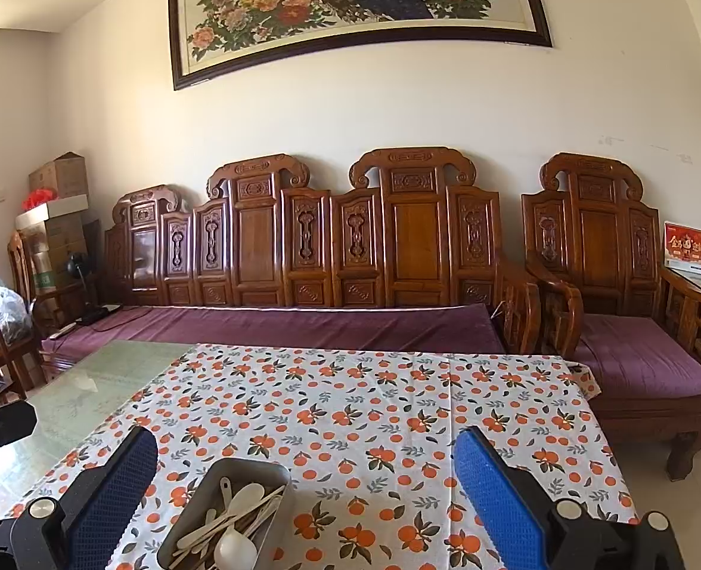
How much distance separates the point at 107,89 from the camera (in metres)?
1.648

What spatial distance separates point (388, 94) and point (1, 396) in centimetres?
202.6

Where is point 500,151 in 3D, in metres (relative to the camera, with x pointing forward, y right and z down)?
(1.390, 0.638, -0.568)

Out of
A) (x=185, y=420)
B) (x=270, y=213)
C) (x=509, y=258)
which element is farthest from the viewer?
(x=270, y=213)

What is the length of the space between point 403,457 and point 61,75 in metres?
2.965

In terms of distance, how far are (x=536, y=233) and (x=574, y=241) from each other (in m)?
0.175

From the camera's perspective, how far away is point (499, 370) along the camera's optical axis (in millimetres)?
764

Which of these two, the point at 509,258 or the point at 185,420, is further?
the point at 509,258

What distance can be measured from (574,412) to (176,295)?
1792 millimetres

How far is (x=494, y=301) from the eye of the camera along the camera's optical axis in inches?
54.96

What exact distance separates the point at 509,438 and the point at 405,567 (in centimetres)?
30.6

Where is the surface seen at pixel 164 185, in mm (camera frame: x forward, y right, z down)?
(1735, -971, -557)

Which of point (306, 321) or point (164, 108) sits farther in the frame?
point (164, 108)

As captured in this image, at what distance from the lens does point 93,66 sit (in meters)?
1.615

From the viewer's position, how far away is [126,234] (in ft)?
5.988

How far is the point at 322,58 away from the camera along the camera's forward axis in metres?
1.433

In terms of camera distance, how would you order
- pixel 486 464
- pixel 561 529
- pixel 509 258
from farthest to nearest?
pixel 509 258
pixel 486 464
pixel 561 529

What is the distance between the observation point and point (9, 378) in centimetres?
99.7

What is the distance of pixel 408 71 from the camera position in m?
1.381

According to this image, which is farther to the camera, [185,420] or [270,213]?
[270,213]

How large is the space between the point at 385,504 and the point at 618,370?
0.832 metres

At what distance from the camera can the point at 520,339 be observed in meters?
0.970

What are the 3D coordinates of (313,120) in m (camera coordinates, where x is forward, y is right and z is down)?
(1.527, -0.144, -0.741)
